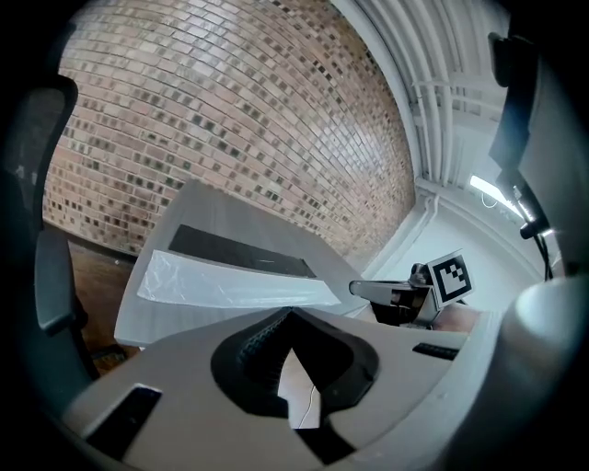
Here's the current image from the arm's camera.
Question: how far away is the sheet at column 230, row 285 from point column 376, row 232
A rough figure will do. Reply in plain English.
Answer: The segment joining point column 376, row 232 and the sheet at column 230, row 285 has a length of 1948 millimetres.

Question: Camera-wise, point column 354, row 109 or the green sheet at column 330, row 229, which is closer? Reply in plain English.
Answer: The camera can't see the green sheet from here.

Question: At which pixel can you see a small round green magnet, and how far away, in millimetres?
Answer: No small round green magnet in view, so I can't say.

